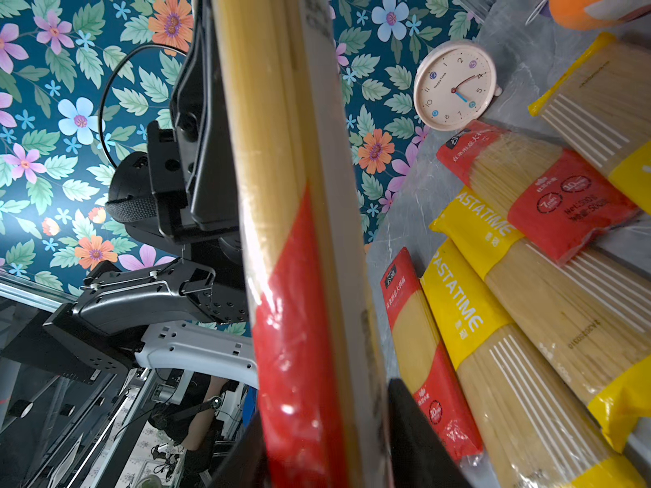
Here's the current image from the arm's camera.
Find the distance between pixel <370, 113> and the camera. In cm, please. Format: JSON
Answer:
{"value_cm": 66.7}
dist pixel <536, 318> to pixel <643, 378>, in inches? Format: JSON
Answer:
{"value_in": 2.8}
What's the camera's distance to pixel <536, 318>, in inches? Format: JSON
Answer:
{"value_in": 9.0}
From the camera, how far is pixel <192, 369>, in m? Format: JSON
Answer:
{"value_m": 0.410}
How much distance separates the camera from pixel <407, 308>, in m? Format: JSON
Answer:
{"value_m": 0.399}
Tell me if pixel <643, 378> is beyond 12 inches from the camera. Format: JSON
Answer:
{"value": false}
